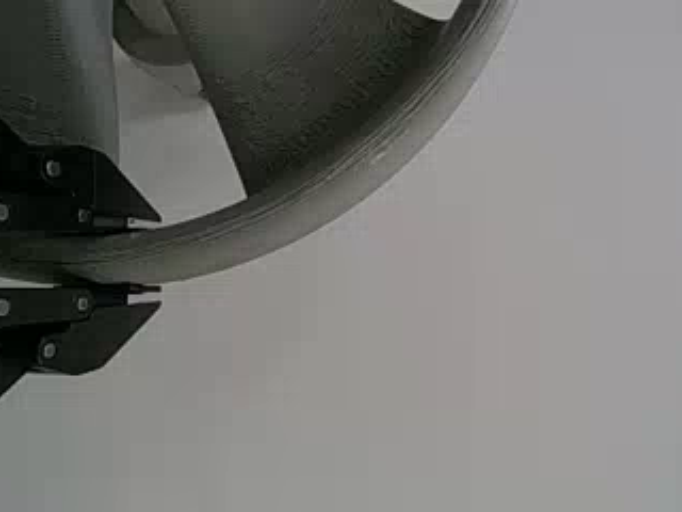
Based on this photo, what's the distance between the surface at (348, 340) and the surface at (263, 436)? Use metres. I get 0.078 m.
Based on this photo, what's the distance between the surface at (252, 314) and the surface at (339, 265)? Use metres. I get 0.062 m.
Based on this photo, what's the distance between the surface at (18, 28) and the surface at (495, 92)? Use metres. I get 0.260 m.
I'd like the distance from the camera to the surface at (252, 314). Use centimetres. About 28.7 cm from the camera.
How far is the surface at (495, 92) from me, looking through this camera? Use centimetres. Approximately 30.2 cm.
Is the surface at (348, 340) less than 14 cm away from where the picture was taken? no
